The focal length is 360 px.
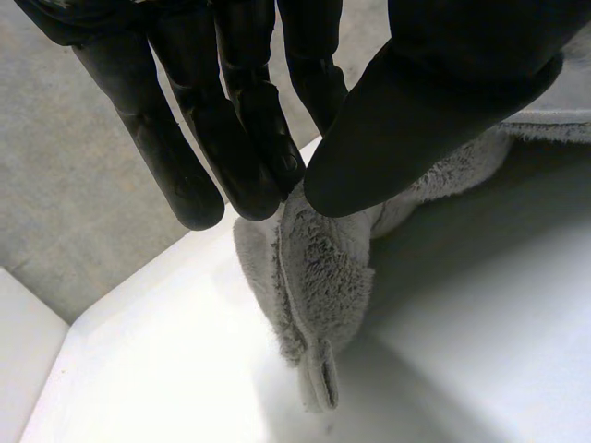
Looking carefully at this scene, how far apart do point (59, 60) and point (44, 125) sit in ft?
0.363

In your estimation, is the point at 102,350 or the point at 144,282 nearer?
the point at 102,350

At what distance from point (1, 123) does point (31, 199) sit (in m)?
0.131

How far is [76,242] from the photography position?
2.193 ft

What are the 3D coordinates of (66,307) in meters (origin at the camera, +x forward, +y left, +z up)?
(0.682, 0.437, -0.158)

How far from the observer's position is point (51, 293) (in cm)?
66.9

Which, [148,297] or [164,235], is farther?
[164,235]

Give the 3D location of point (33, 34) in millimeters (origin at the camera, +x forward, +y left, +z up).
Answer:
(582, 425, 308)

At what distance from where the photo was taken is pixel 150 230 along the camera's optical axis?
71.3 centimetres

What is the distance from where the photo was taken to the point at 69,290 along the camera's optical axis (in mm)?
681

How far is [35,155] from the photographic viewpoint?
2.023 feet

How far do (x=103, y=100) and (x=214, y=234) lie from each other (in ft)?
1.016

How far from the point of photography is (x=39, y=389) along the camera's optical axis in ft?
1.640

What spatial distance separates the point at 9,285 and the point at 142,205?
9.94 inches

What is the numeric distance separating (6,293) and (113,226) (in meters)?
0.194

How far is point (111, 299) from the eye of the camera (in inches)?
26.01

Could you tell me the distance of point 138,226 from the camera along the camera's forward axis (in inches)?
27.69

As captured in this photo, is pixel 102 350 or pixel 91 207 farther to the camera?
pixel 91 207

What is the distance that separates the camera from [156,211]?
0.710 meters

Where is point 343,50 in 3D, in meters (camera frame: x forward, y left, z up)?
(0.779, -0.103, 0.377)

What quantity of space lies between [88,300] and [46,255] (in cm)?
11.3
